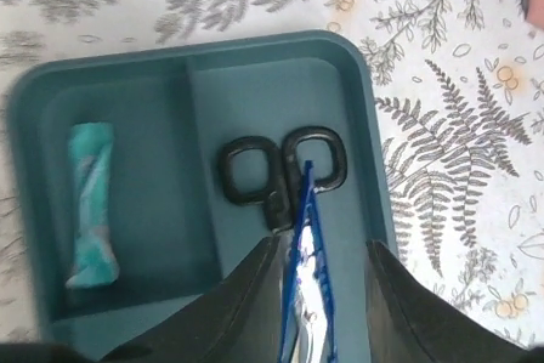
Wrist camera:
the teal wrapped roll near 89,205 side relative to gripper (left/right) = left
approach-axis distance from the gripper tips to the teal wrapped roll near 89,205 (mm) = 60
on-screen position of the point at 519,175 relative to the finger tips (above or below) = above
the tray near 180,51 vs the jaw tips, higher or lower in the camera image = higher
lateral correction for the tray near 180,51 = left
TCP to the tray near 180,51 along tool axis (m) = 0.107
